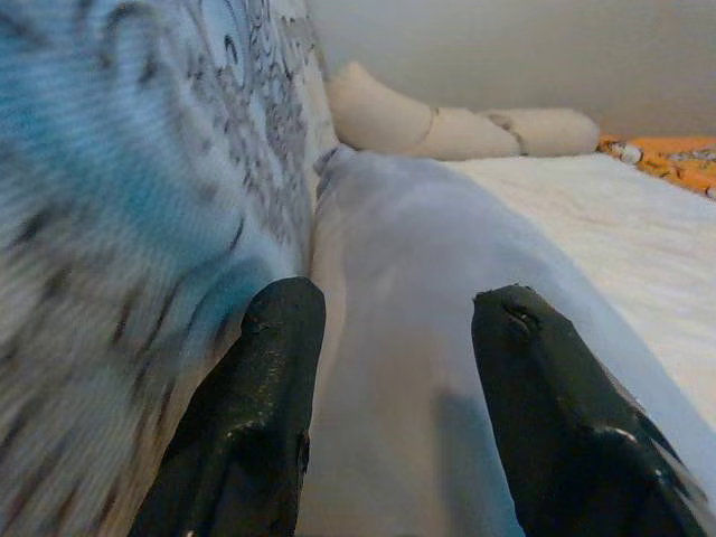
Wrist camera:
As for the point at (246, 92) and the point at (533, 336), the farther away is the point at (246, 92).
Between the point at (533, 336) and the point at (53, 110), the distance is 80 mm.
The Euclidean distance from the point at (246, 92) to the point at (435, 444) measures 127 mm.
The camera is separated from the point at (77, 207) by 65 mm.
